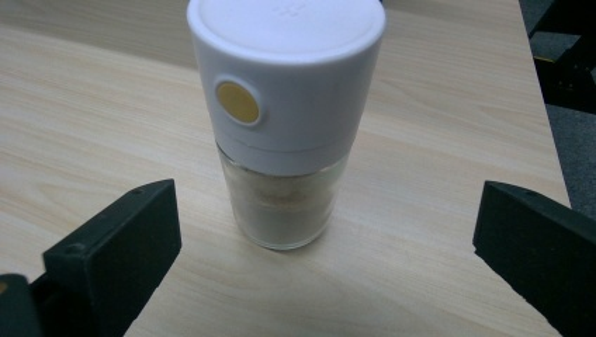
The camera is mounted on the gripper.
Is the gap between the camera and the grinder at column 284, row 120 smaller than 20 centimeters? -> Yes.
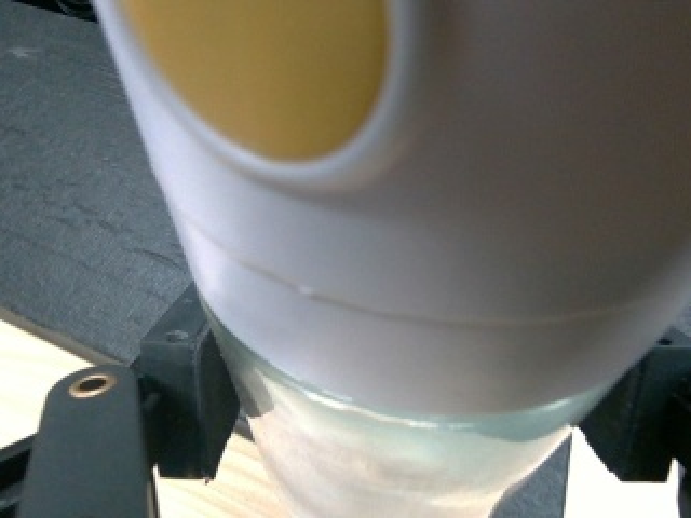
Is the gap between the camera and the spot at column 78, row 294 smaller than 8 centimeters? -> No.
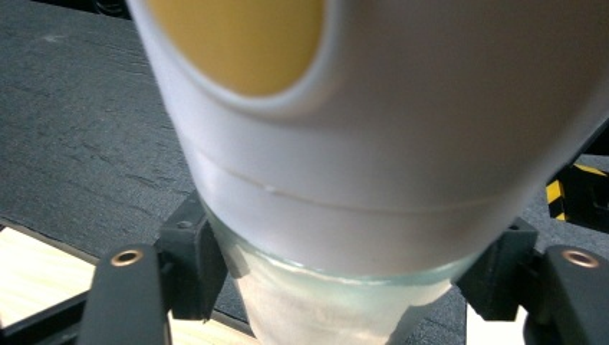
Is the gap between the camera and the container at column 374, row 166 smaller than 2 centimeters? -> No.
